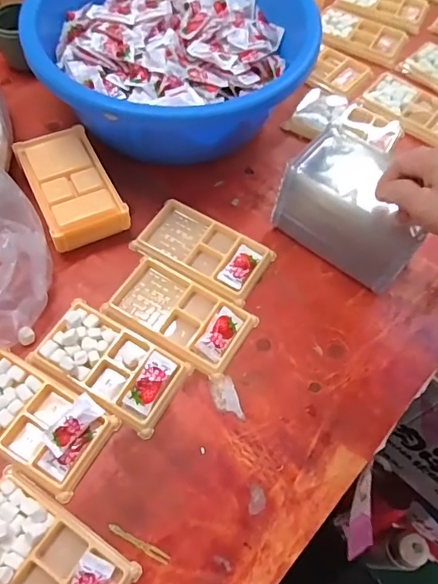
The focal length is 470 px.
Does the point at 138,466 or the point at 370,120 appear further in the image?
the point at 370,120

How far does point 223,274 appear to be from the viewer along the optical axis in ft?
1.608

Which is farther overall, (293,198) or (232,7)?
(232,7)

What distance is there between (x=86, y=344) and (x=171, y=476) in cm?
14.5

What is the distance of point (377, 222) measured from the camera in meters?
0.441

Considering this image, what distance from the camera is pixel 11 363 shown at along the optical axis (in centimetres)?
42.3

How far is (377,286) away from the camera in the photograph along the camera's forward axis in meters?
0.489

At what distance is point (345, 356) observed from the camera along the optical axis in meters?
0.469

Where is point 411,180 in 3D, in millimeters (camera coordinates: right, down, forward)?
(156, -90, 397)

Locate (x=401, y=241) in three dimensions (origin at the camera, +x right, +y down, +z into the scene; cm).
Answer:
(16.3, -4.5, 43.5)

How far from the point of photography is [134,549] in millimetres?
364

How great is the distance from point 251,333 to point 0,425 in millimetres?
247

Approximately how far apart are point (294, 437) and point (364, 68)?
0.535 metres

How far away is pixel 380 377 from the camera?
0.458 m

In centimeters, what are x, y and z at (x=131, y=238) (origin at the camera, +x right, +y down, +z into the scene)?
(-9.8, -5.9, 52.2)

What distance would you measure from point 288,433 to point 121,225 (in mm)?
270

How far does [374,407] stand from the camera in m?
0.440

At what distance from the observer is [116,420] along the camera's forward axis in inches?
16.05

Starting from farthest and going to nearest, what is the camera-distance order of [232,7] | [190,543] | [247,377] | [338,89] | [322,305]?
[338,89] > [232,7] > [322,305] > [247,377] > [190,543]

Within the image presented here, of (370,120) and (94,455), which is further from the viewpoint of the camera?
(370,120)

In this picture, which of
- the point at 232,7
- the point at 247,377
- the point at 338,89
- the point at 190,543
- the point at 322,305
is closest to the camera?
the point at 190,543

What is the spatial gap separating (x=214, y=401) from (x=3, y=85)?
511 millimetres

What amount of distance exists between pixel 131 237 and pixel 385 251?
10.40 inches
